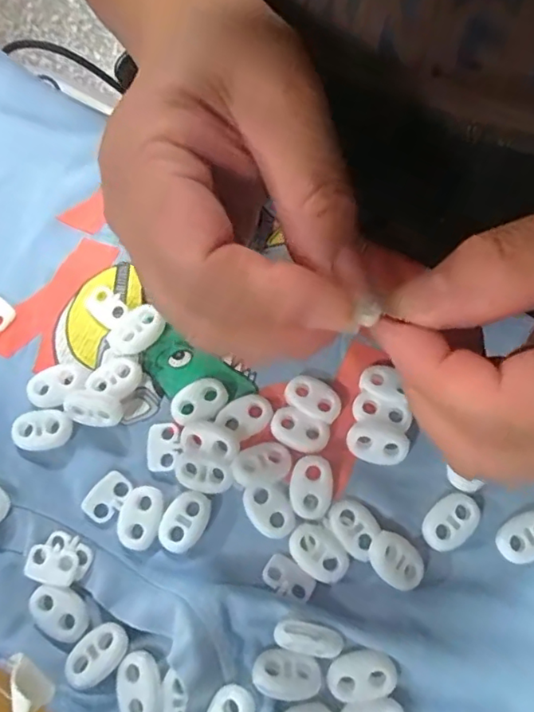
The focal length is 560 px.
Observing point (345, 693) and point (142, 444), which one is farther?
point (142, 444)

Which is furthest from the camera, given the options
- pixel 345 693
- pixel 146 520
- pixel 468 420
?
pixel 146 520

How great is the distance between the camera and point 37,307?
0.232 metres

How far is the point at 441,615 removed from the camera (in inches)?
7.36

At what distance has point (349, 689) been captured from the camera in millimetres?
179

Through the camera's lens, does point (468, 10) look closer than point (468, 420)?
No

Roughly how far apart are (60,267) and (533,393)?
0.189 metres

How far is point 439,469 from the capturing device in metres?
0.207

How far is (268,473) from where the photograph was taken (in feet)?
0.653

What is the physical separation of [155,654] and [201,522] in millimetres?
45

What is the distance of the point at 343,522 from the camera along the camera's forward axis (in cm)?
19.9

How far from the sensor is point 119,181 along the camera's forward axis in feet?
0.468

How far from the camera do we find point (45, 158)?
25.7 cm

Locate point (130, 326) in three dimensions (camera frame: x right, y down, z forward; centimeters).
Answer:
(-5.4, -1.1, 22.2)

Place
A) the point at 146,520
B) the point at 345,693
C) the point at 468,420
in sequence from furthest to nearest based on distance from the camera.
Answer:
the point at 146,520 > the point at 345,693 > the point at 468,420

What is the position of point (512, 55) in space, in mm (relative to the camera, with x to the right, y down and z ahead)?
(84, -103, 195)

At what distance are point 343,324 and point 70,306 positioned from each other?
13.4 cm

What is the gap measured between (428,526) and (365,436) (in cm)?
3.8

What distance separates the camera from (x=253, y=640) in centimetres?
18.6

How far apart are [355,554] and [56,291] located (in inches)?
6.22

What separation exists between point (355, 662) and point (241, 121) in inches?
6.64

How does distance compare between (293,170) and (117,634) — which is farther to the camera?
(117,634)

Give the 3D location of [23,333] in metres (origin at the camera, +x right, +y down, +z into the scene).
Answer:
(-0.099, -0.009, 0.228)
